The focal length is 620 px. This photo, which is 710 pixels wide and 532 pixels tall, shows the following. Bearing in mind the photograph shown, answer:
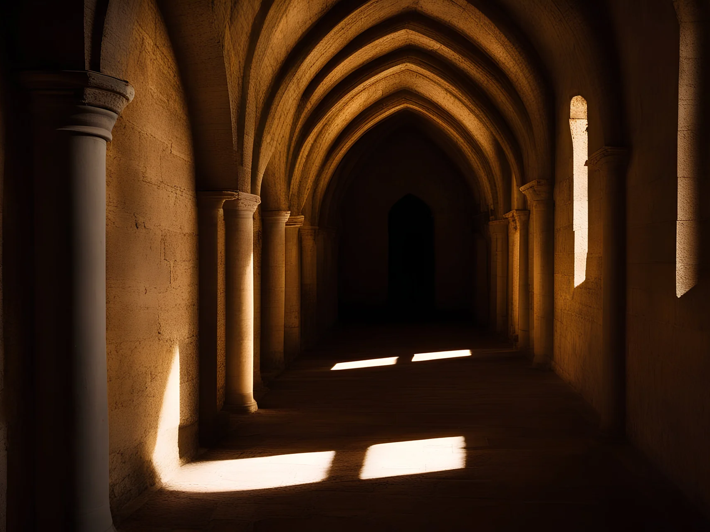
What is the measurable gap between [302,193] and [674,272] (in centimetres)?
785

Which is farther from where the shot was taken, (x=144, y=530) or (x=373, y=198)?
(x=373, y=198)

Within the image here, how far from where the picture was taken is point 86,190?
321 cm

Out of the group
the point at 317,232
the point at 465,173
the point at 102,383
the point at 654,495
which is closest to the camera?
the point at 102,383

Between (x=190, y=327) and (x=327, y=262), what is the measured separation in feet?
32.0

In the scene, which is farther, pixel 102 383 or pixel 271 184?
pixel 271 184

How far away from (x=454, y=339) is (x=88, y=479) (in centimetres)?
1044

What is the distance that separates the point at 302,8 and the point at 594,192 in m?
3.98

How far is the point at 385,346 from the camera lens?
1224cm

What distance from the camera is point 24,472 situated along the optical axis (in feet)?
10.4

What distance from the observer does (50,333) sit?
3.16 meters

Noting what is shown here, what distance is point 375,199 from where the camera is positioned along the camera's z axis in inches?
741

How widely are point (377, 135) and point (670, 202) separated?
12697mm

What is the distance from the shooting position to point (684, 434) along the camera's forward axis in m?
4.22

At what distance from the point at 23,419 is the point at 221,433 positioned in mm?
2789

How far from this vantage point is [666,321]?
15.1 feet

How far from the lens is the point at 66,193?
124 inches

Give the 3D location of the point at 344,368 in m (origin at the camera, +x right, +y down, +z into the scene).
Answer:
(-0.16, 1.61, 9.67)

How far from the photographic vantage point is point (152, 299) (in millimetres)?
4609

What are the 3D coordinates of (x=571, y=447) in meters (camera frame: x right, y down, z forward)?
(1.87, 1.57, 5.32)

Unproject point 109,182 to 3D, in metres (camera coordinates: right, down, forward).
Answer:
(-1.54, -0.52, 3.89)

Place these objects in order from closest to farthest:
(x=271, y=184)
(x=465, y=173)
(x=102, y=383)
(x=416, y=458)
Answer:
(x=102, y=383) → (x=416, y=458) → (x=271, y=184) → (x=465, y=173)
